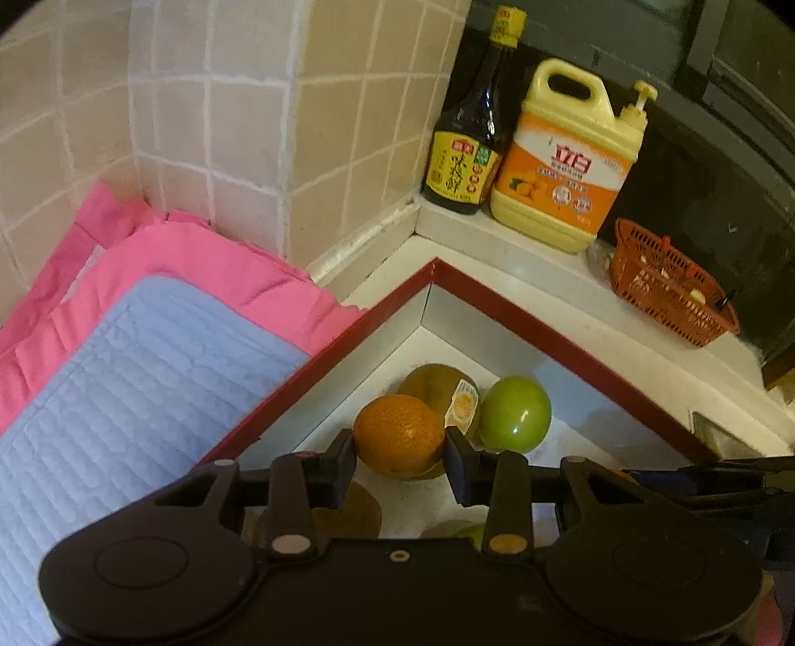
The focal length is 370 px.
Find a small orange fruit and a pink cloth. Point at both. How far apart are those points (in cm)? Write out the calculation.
Small orange fruit: pixel (398, 436), depth ≈ 12.8 cm
Pink cloth: pixel (269, 292), depth ≈ 24.8 cm
Difference across the image ≈ 11.5 cm
Depth difference = 24.8 - 12.8 = 12.0 cm
Distance = √(difference across the image² + depth difference²) = √(11.5² + 12.0²) = 16.6 cm
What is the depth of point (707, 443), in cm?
32.0
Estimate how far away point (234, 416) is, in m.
0.216
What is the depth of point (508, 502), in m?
0.073
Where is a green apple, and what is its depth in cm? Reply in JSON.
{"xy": [517, 409], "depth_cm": 20.3}
